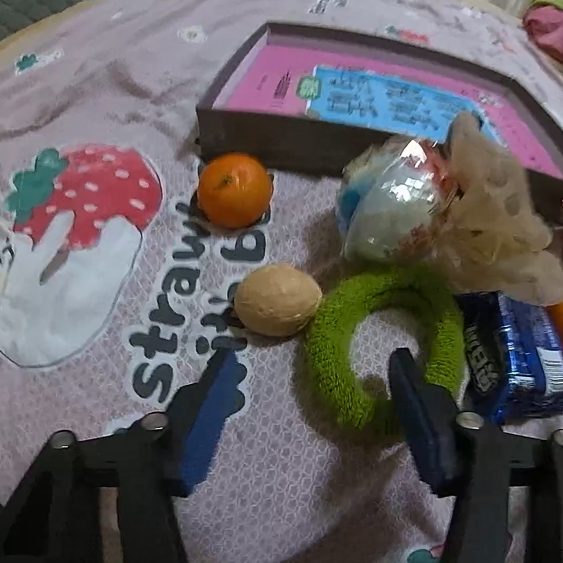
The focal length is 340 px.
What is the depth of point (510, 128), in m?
0.274
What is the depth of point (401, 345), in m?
0.143
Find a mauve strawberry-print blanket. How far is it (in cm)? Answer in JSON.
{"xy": [107, 83], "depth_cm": 22.7}
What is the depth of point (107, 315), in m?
0.127
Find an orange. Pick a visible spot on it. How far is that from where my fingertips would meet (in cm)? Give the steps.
Where the fingertips would meet: at (315, 355), depth ≈ 13.1 cm
Orange: at (234, 192), depth ≈ 15.4 cm
Forward = object depth - fingertip depth = 15.4 - 13.1 = 2.3 cm
Right of the fingertips ≈ -3.8 cm
Down from the fingertips ≈ -7.0 cm
Straight-line distance = √(forward² + right² + down²) = √(2.3² + (-3.8)² + (-7.0)²) = 8.3 cm
